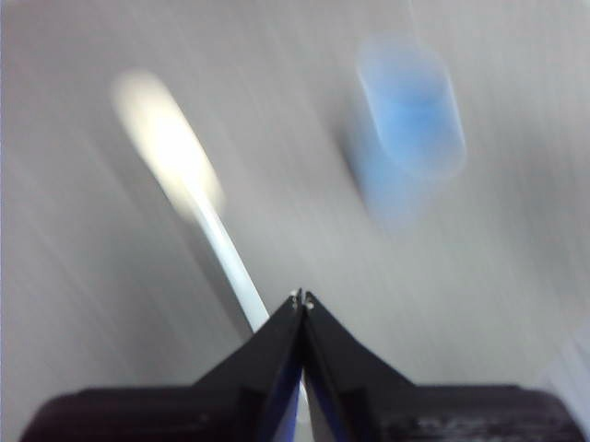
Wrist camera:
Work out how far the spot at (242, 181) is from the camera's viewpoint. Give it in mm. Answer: 455 millimetres
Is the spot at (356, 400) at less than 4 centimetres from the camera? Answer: No
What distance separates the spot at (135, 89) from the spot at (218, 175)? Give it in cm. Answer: 15.8 centimetres
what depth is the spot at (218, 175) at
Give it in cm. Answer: 45.8 centimetres
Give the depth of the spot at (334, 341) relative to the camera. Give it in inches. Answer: 3.8 inches
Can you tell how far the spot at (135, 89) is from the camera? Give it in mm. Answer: 502 millimetres
